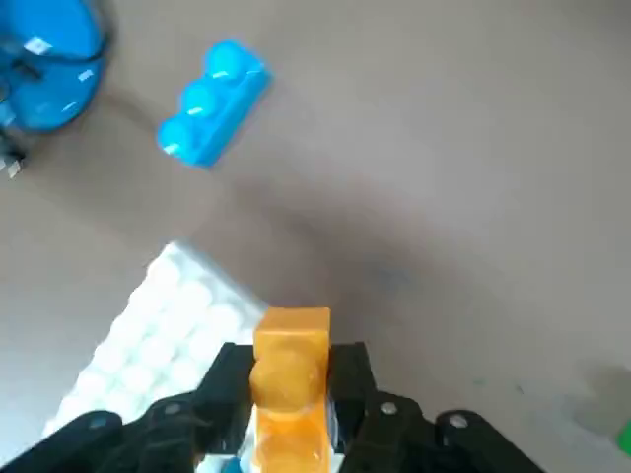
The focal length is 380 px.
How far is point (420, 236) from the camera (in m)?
0.32
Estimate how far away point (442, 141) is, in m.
0.31
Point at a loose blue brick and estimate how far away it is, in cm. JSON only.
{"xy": [211, 101], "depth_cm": 27.6}
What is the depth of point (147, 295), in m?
0.32
